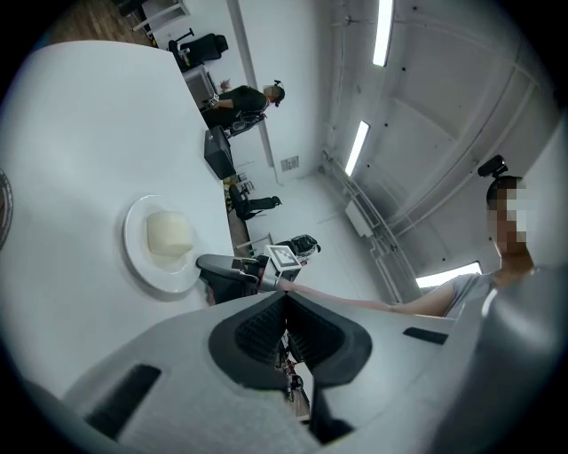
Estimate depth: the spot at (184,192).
From where the picture was taken, the spot at (184,192) is about 25.7 cm away.
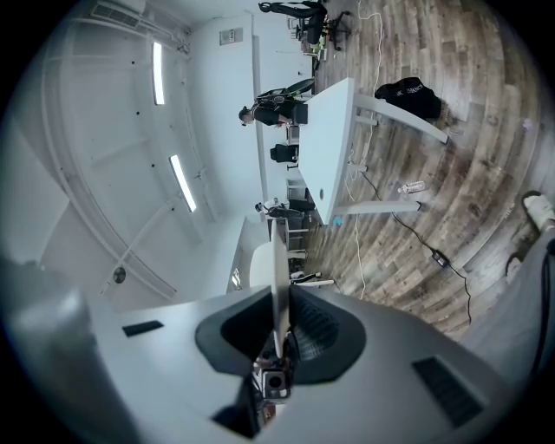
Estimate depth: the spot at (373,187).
From where the picture was taken, the spot at (373,187) is about 114.2 cm away.
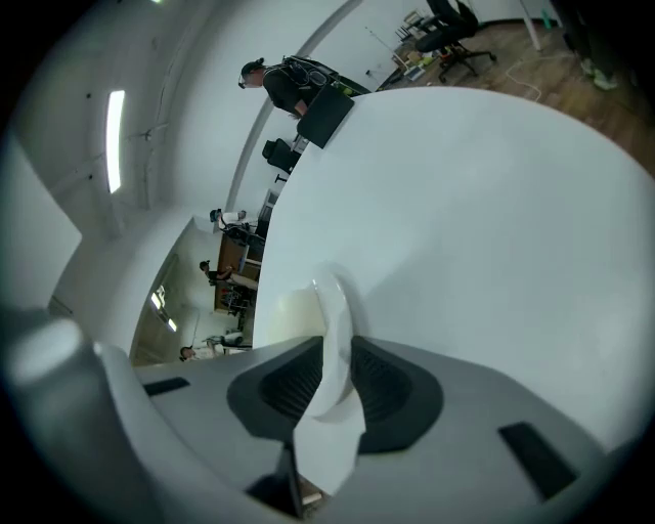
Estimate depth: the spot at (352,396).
From where the picture was taken, the spot at (352,396) is about 9.3 cm away.
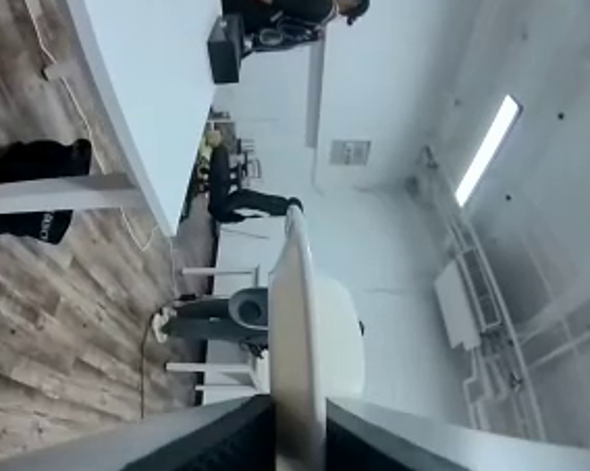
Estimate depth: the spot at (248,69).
From where the picture was taken, the spot at (248,69) is about 345.0 cm away.
